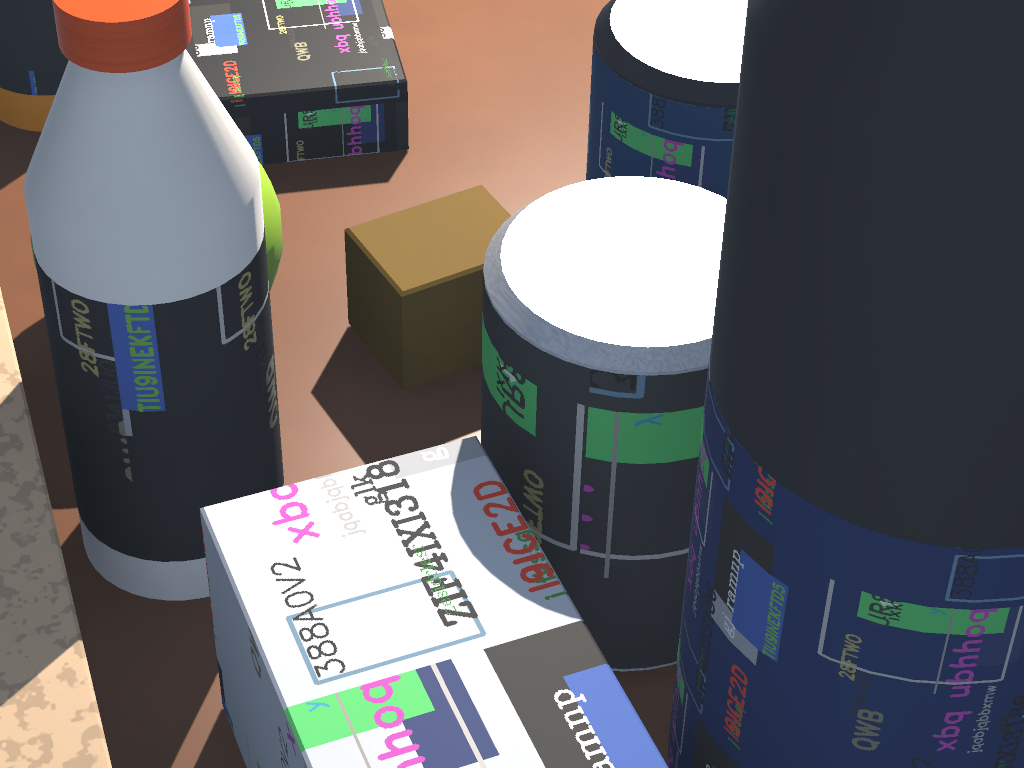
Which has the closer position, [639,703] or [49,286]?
[49,286]

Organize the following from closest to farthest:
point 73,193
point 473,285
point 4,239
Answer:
point 73,193
point 473,285
point 4,239

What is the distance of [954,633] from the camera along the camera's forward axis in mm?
369

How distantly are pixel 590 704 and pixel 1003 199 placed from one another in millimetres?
169

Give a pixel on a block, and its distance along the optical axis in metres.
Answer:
(422, 284), 0.594 metres

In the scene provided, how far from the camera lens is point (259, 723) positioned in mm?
471

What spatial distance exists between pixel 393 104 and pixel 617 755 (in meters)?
0.33

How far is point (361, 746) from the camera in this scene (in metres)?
0.42

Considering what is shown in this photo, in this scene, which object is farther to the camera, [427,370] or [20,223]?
[20,223]

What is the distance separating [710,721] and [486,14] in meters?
0.42

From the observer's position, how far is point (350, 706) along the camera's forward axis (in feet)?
1.42

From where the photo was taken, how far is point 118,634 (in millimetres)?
542

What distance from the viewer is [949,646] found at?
37.1cm

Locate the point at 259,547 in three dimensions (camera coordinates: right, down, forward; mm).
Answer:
(-57, 37, 467)

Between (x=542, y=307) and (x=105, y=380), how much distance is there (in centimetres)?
11.1

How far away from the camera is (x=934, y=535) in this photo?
354mm

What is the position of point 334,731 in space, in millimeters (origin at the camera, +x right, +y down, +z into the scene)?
(-37, 72, 428)

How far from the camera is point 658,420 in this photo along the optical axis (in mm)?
473

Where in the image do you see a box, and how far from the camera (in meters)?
(304,75), 0.692 meters
